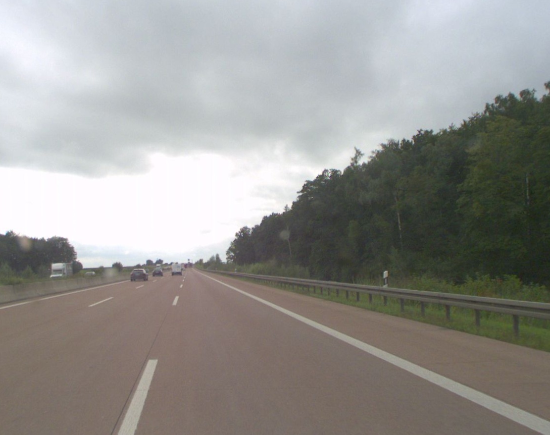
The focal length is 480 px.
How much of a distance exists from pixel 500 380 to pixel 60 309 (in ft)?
49.9

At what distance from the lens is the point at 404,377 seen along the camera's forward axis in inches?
265

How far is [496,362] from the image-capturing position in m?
7.85

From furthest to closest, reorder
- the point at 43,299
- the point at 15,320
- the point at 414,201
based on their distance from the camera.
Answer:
the point at 414,201
the point at 43,299
the point at 15,320

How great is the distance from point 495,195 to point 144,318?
54.1m

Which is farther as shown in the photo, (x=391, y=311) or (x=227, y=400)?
(x=391, y=311)

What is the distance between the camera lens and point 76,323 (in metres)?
12.5

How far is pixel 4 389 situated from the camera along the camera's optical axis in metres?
5.45

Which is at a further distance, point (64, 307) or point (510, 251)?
point (510, 251)

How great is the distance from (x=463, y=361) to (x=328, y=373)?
2349mm

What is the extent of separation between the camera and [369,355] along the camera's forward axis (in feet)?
26.9

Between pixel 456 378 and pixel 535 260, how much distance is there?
62.8 meters

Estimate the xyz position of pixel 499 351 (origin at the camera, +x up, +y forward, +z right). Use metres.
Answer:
(-2.30, 8.85, 3.69)

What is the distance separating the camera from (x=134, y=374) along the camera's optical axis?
6.42 meters

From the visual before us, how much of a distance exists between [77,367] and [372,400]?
14.2 feet

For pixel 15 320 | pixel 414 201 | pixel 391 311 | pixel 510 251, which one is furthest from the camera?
pixel 414 201

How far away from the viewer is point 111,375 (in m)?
6.37

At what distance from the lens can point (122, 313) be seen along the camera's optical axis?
50.5ft

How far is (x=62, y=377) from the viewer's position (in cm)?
615

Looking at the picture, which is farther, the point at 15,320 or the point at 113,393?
the point at 15,320

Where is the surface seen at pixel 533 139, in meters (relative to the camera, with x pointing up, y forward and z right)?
(8.02, 60.66, 27.56)

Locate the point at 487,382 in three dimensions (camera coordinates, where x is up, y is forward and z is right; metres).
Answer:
(-2.09, 6.49, 2.59)

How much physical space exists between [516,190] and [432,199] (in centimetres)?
1357
